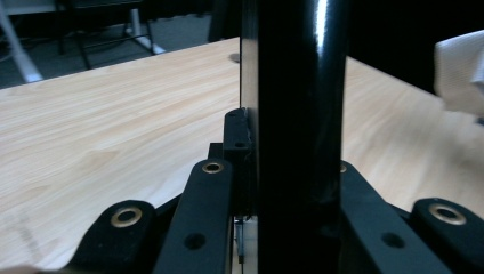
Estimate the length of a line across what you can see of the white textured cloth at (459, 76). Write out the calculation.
Actual size ≈ 8.6 cm
Edges: (459, 37), (459, 111)
Size in pixels = 111 - 37 = 74 px
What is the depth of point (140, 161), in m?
0.26
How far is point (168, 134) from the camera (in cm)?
30.1
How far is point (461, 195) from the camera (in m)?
0.30
